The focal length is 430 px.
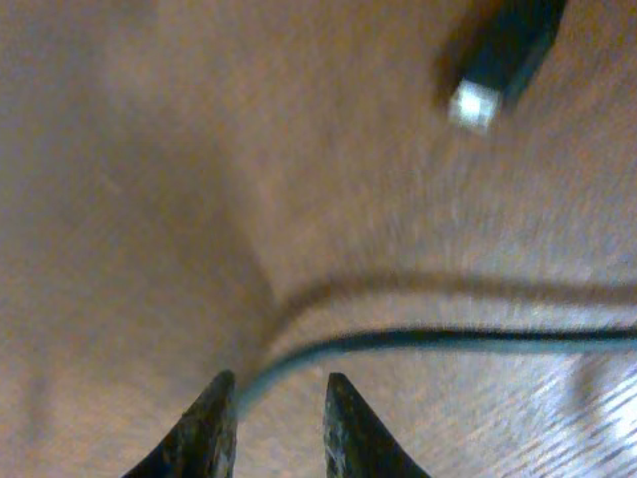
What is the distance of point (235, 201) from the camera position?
0.126m

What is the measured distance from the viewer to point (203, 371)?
0.132 metres

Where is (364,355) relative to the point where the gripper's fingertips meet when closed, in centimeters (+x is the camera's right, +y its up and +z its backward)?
(2.1, 0.1, -3.2)

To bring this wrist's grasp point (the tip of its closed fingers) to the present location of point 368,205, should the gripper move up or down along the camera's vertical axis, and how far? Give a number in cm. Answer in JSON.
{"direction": "up", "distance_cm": 4.4}

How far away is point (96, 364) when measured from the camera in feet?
0.444

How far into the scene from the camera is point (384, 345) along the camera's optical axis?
126 mm

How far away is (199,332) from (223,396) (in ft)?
0.184

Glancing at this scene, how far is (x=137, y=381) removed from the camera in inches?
5.29

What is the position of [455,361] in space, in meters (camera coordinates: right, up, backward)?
(0.038, -0.035, -0.124)

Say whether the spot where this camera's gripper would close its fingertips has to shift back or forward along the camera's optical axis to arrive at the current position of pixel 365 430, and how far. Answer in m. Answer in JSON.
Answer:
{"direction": "back", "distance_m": 0.027}

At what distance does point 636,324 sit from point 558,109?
0.197ft

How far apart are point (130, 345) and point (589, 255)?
5.34 inches

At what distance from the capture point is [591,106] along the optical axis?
0.115 metres

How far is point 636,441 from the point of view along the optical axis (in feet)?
0.399

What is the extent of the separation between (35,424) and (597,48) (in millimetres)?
203

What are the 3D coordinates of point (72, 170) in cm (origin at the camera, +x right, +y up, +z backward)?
(-7.8, 2.2, -13.0)

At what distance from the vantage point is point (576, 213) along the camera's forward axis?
11.8cm

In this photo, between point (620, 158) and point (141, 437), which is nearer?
point (620, 158)

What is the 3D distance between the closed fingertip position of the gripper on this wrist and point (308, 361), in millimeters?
34

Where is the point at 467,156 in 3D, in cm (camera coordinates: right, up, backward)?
(4.0, 2.2, -11.9)

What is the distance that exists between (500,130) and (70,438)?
0.165m

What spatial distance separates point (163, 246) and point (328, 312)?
0.054m

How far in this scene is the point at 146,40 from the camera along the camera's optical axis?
0.407 feet
